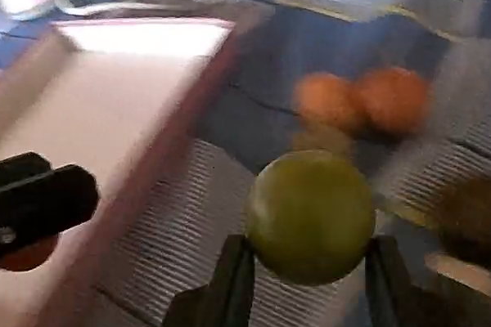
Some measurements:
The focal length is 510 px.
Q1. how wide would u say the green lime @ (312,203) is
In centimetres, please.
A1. 3.0 centimetres.

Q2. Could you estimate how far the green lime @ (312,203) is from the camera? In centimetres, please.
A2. 11.1 centimetres.

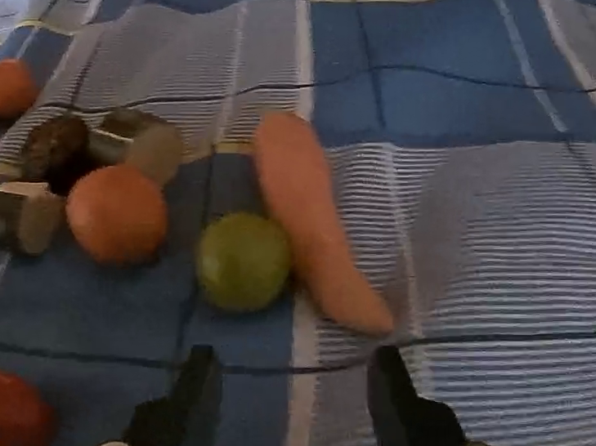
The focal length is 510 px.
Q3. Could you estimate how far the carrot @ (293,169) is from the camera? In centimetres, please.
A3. 19.1 centimetres.

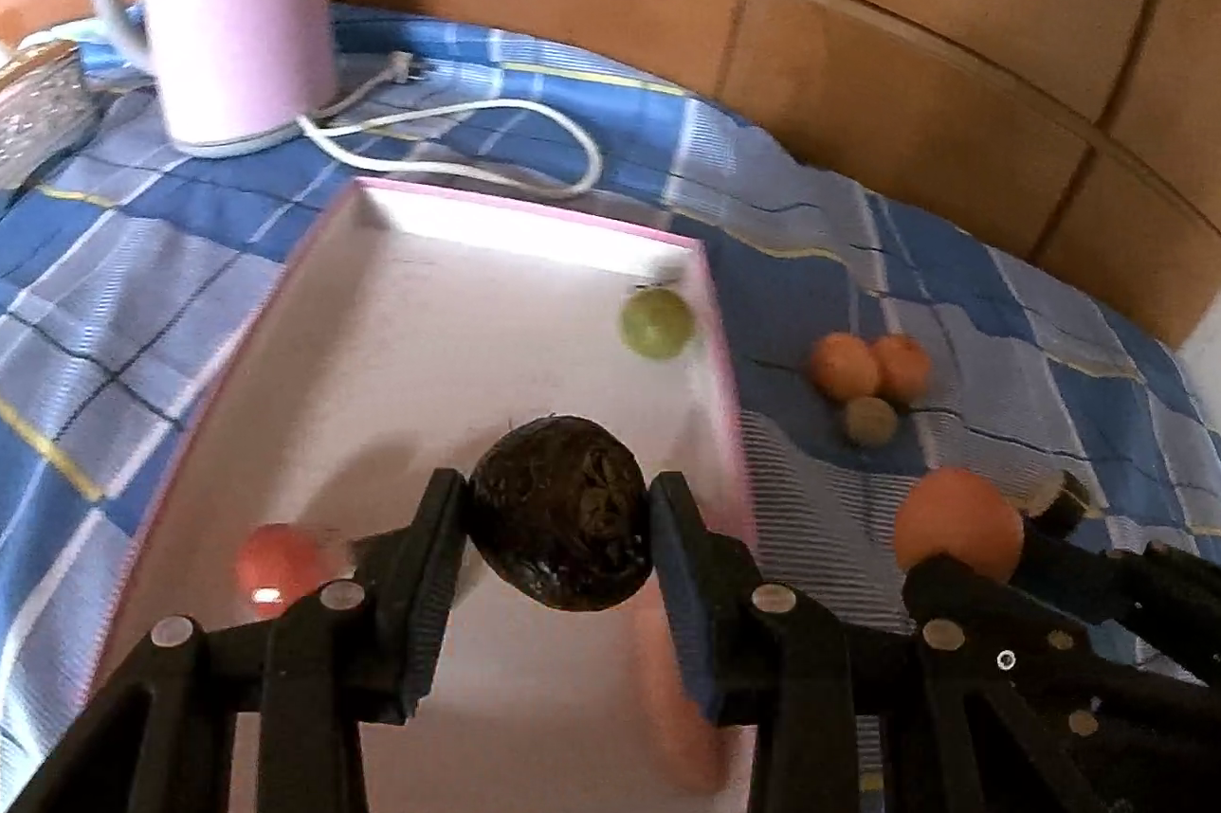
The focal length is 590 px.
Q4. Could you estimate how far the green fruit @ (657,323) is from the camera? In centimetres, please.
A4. 25.6 centimetres.

